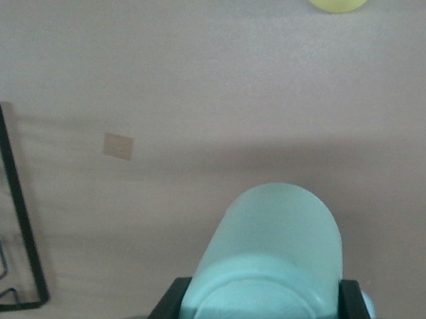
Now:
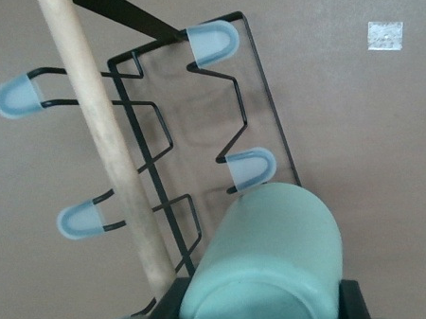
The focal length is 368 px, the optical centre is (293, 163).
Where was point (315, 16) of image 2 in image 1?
[60, 118]
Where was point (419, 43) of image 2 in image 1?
[145, 160]
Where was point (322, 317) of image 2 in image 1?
moved
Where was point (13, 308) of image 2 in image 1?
out of view
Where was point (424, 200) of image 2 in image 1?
[138, 284]
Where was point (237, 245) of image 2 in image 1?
moved
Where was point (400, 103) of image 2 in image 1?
[125, 204]
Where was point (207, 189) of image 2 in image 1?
out of view
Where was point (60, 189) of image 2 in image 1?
out of view
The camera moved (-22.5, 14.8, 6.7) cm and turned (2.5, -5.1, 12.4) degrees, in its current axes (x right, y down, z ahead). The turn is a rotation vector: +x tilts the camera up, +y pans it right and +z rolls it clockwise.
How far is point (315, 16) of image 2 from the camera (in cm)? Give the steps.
Match in image 1: (60, 118)
Lens distortion: small
With the camera's turn undone = (60, 118) rotated by (-2.5, 5.1, -12.4) degrees = (101, 181)
Parallax in x = 101 - 315 = -214 px
Pixels from centre = 101 - 293 = -192 px
Depth = (focal length · move right - pixels from centre · move ahead) / parallax = (368 · (-22.5) - (-192) · 6.7) / (-214) = (-8280 - (-1286.4)) / (-214) = -6993.6 / (-214) = 32.7 cm
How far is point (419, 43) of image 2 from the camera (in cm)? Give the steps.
Match in image 1: (145, 160)
Lens distortion: small
With the camera's turn undone = (145, 160) rotated by (-2.5, 5.1, -12.4) degrees = (186, 203)
Parallax in x = 186 - 419 = -233 px
Pixels from centre = 186 - 293 = -107 px
Depth = (focal length · move right - pixels from centre · move ahead) / parallax = (368 · (-22.5) - (-107) · 6.7) / (-233) = (-8280 - (-716.9)) / (-233) = -7563.1 / (-233) = 32.5 cm
